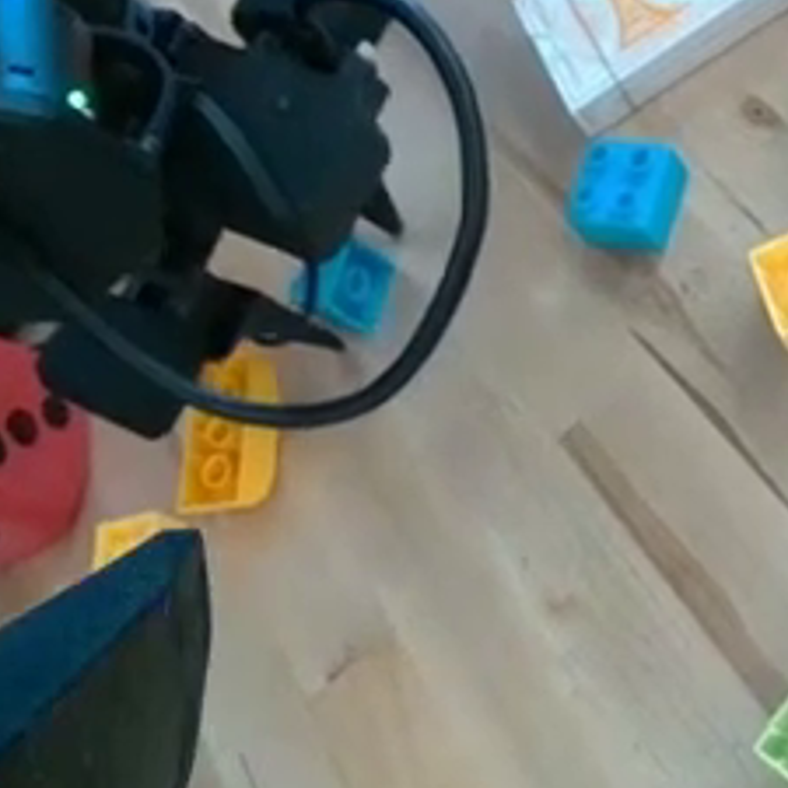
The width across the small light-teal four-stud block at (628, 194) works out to 0.04 m.
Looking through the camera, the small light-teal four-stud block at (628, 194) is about 0.39 m away.
